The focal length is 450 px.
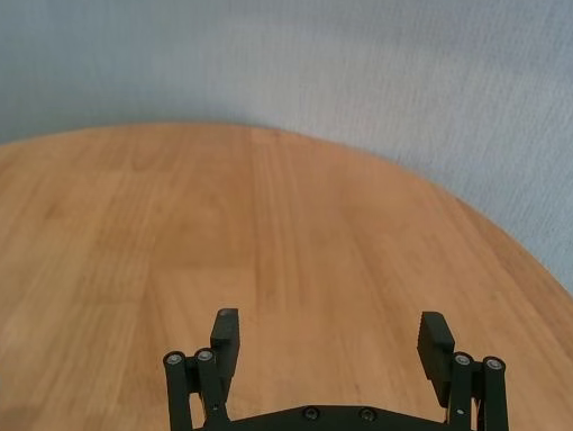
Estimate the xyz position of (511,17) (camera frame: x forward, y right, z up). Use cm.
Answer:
(36.9, 19.4, 17.0)

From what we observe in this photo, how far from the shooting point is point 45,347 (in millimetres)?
264

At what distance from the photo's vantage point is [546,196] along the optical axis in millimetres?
436

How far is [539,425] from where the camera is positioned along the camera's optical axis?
24.0 cm

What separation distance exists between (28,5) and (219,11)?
290 millimetres

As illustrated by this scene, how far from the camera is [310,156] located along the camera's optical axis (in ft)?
1.549

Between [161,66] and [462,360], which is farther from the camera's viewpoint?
[161,66]

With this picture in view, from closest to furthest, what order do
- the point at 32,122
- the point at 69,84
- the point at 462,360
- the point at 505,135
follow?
the point at 462,360, the point at 505,135, the point at 69,84, the point at 32,122

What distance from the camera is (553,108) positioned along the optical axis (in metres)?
0.393

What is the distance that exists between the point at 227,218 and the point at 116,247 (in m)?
0.090

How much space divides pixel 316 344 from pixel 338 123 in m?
0.282

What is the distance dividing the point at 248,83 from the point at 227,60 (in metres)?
0.036

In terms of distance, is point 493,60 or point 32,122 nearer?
point 493,60

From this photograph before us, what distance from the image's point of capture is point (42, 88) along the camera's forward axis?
648 mm

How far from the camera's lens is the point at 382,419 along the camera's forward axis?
0.109 meters

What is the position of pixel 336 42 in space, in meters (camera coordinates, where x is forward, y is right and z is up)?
(0.443, 0.051, 0.175)

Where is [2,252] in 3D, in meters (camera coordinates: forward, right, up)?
(0.325, -0.206, -0.027)

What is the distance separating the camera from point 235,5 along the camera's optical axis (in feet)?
1.528

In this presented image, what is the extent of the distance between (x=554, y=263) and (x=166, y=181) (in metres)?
0.413

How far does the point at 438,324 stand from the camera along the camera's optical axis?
0.158 m

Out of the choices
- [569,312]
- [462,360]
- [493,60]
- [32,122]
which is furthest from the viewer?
[32,122]

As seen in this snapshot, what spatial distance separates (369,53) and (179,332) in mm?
318

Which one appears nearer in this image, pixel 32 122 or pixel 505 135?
pixel 505 135
